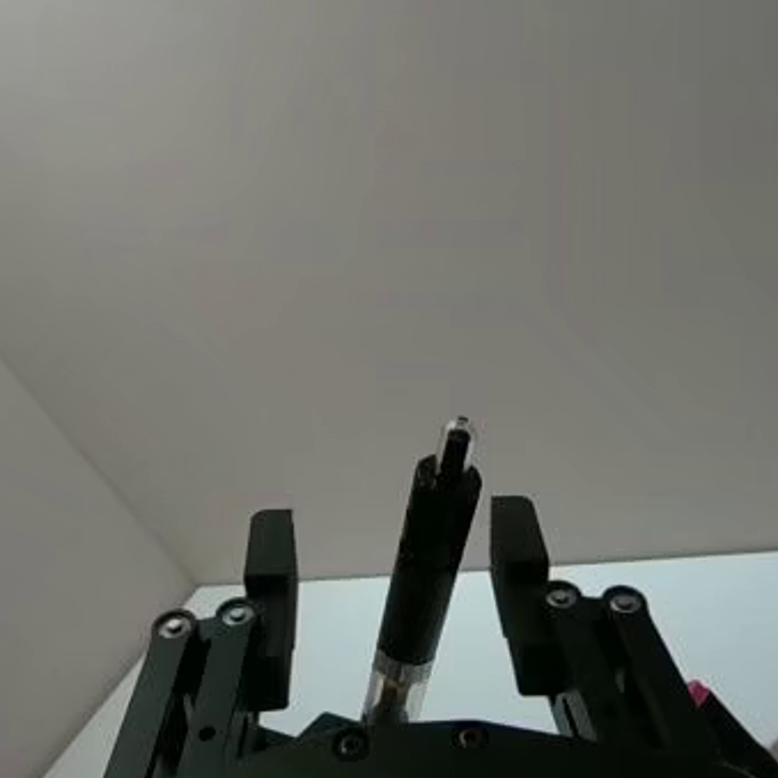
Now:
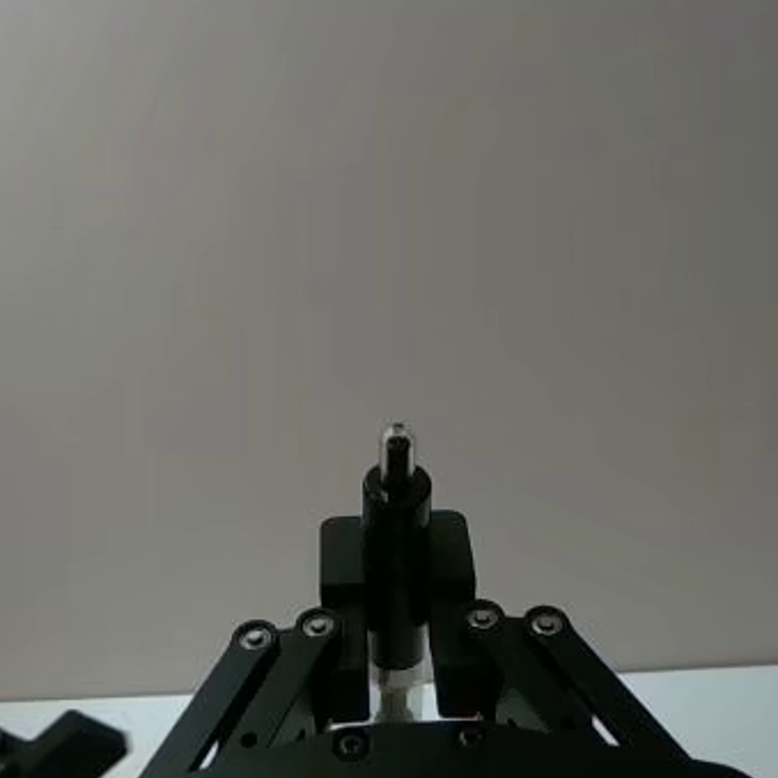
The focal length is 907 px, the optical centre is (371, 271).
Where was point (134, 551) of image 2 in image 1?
[364, 445]
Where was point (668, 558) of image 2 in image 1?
out of view
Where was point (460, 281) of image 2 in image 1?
[670, 141]
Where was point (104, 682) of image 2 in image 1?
[352, 566]
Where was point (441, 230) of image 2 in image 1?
[644, 88]
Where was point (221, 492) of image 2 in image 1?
[441, 383]
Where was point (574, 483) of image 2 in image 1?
out of view
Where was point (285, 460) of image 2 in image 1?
[501, 346]
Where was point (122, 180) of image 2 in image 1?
[305, 83]
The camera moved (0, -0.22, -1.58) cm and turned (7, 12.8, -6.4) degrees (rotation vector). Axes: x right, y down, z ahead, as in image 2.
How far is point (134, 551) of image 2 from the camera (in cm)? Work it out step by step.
Match in image 1: (364, 445)
Lens distortion: small
Corrected for the turn = (364, 445) rotated by (-7, -12.8, 6.4) degrees = (127, 557)
Disparity in x = 127 - 134 = -7 px, too small to triangulate
Estimated depth ≈ 67.9 cm
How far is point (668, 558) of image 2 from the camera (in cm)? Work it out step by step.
Match in image 1: out of view, so can't triangulate
Estimated depth ≈ 50.1 cm
